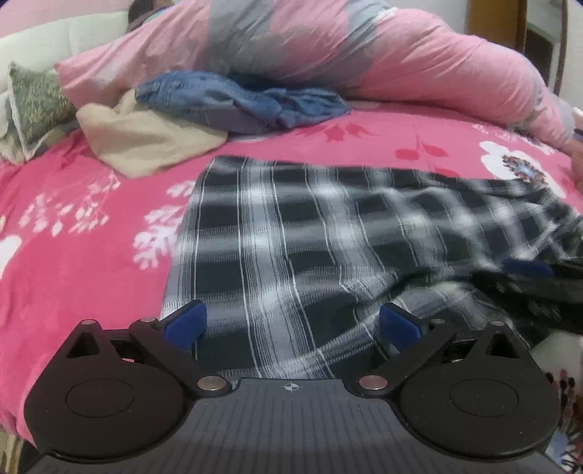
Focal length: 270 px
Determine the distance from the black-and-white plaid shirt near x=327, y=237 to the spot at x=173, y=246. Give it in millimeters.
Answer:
~122 mm.
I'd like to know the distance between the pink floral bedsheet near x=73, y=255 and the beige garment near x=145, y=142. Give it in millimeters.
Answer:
~207 mm.
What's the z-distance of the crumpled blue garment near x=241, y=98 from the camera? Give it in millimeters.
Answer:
~354 mm.
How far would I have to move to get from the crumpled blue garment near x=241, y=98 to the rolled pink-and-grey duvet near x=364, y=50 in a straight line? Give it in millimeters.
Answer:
~299 mm.
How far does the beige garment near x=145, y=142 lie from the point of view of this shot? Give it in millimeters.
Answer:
~333 mm.
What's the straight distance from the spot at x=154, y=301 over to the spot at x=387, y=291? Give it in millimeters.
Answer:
~155 mm.
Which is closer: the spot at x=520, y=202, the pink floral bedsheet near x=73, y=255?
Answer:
The pink floral bedsheet near x=73, y=255.
